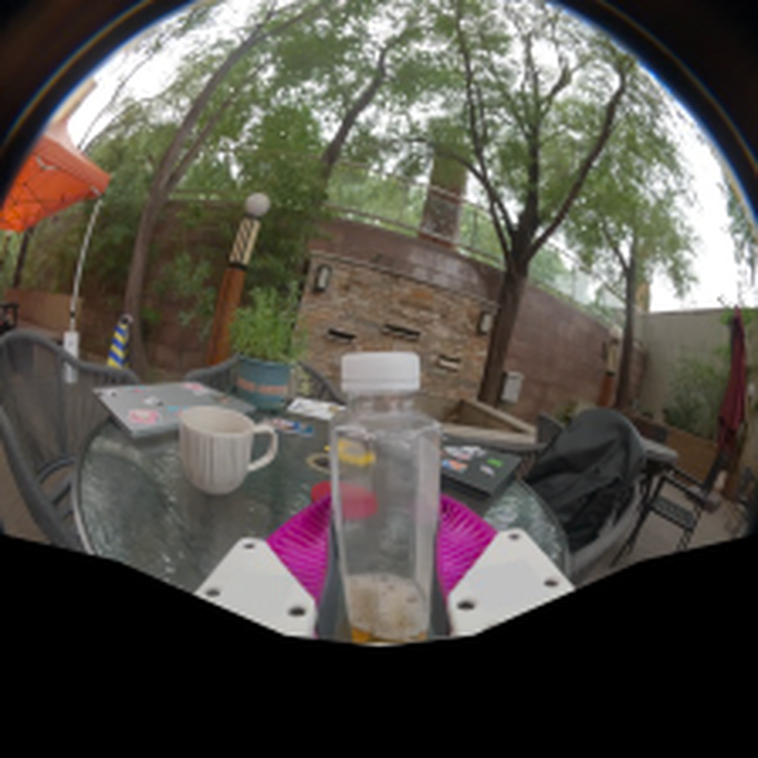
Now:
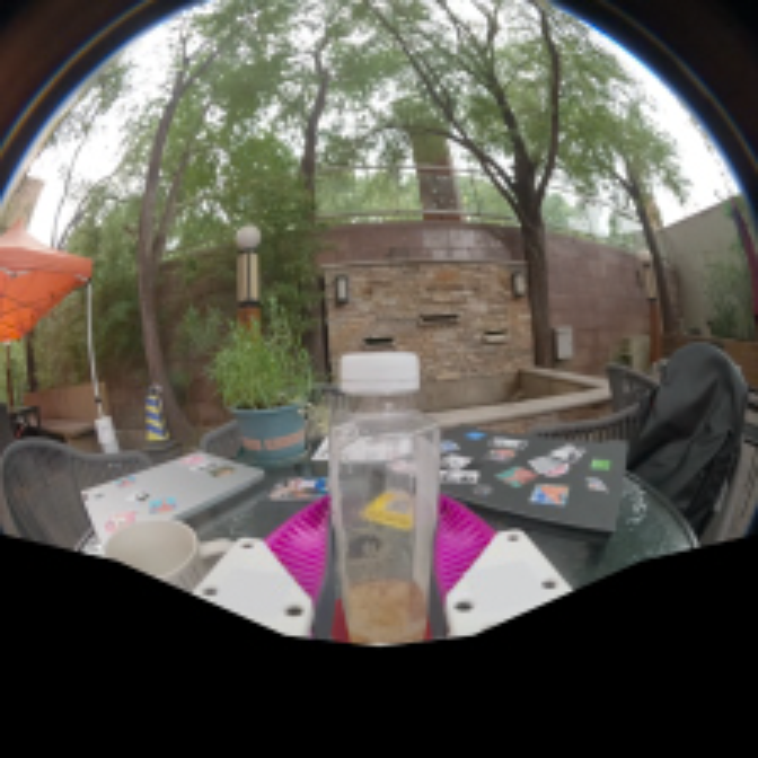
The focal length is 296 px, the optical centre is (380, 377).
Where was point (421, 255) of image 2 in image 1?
[404, 269]
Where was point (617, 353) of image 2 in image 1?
[561, 411]
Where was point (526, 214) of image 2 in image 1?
[514, 262]
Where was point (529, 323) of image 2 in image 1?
[484, 360]
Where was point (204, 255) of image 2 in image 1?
[210, 206]
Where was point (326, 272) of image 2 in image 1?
[313, 258]
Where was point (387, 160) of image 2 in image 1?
[403, 170]
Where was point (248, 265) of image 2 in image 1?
[249, 231]
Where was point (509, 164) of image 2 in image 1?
[516, 211]
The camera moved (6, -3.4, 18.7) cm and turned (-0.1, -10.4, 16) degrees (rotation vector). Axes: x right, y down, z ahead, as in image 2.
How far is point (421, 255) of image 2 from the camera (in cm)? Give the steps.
Match in image 1: (404, 269)
Lens distortion: too large to triangulate
Depth ≈ 313.3 cm
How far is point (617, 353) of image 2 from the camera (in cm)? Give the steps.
Match in image 1: (561, 411)
Lens distortion: too large to triangulate
Depth ≈ 367.4 cm
